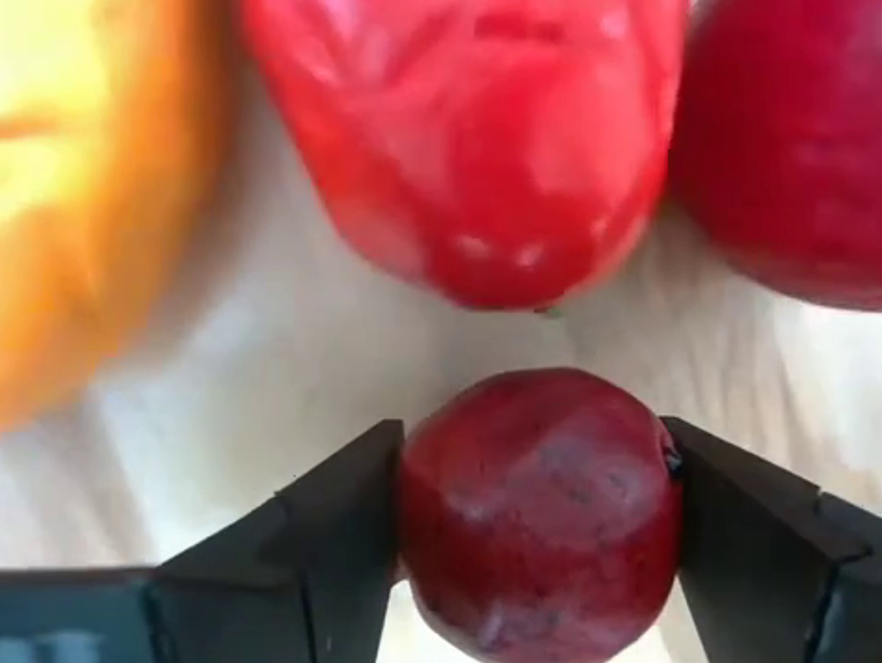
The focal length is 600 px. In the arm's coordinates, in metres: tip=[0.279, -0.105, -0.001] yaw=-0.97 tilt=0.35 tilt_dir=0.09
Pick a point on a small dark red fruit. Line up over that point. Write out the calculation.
Small dark red fruit: pixel (538, 513)
Going straight down, the gripper lands at: (534, 447)
Gap right in the image ≈ -0.006 m
Gap up in the image ≈ -0.003 m
Image right, in the arm's axes = (cos(yaw), sin(yaw)) = (cos(-0.97), sin(-0.97)) = (0.565, -0.825)
Image up, in the arm's axes = (-sin(yaw), cos(yaw)) = (0.825, 0.565)
Move = gap right × image right + gap up × image up = -0.006 × (0.565, -0.825) + (-0.003) × (0.825, 0.565) = (-0.006, 0.003) m
Target = tip + move = (0.279, -0.105) + (-0.006, 0.003) = (0.273, -0.102) m
Length of the move = √((-0.006)² + 0.003²) = 0.007 m
Lined up to begin with (within 0.02 m)? 0.007 < 0.02, so yes
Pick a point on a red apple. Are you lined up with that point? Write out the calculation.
Red apple: pixel (877, 151)
Going straight down, the gripper lands at: (534, 447)
Gap right in the image ≈ 0.039 m
Gap up in the image ≈ 0.046 m
Image right, in the arm's axes = (cos(yaw), sin(yaw)) = (cos(-0.97), sin(-0.97)) = (0.565, -0.825)
Image up, in the arm's axes = (-sin(yaw), cos(yaw)) = (0.825, 0.565)
Move = gap right × image right + gap up × image up = 0.039 × (0.565, -0.825) + 0.046 × (0.825, 0.565) = (0.060, -0.006) m
Target = tip + move = (0.279, -0.105) + (0.060, -0.006) = (0.339, -0.111) m
Length of the move = √(0.060² + (-0.006)²) = 0.060 m
Lined up (within 0.02 m)? 0.060 ≥ 0.02, so no
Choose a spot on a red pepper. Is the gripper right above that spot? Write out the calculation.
Red pepper: pixel (475, 138)
Going straight down, the gripper lands at: (534, 447)
Gap right in the image ≈ -0.016 m
Gap up in the image ≈ 0.045 m
Image right, in the arm's axes = (cos(yaw), sin(yaw)) = (cos(-0.97), sin(-0.97)) = (0.565, -0.825)
Image up, in the arm's axes = (-sin(yaw), cos(yaw)) = (0.825, 0.565)
Move = gap right × image right + gap up × image up = -0.016 × (0.565, -0.825) + 0.045 × (0.825, 0.565) = (0.028, 0.039) m
Target = tip + move = (0.279, -0.105) + (0.028, 0.039) = (0.307, -0.066) m
Length of the move = √(0.028² + 0.039²) = 0.048 m
Lined up (within 0.02 m)? 0.048 ≥ 0.02, so no
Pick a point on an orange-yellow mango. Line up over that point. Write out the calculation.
Orange-yellow mango: pixel (30, 205)
Going straight down, the gripper lands at: (534, 447)
Gap right in the image ≈ -0.065 m
Gap up in the image ≈ 0.036 m
Image right, in the arm's axes = (cos(yaw), sin(yaw)) = (cos(-0.97), sin(-0.97)) = (0.565, -0.825)
Image up, in the arm's axes = (-sin(yaw), cos(yaw)) = (0.825, 0.565)
Move = gap right × image right + gap up × image up = -0.065 × (0.565, -0.825) + 0.036 × (0.825, 0.565) = (-0.007, 0.074) m
Target = tip + move = (0.279, -0.105) + (-0.007, 0.074) = (0.272, -0.031) m
Length of the move = √((-0.007)² + 0.074²) = 0.074 m
Lined up to begin with (within 0.02 m)? 0.074 ≥ 0.02, so no
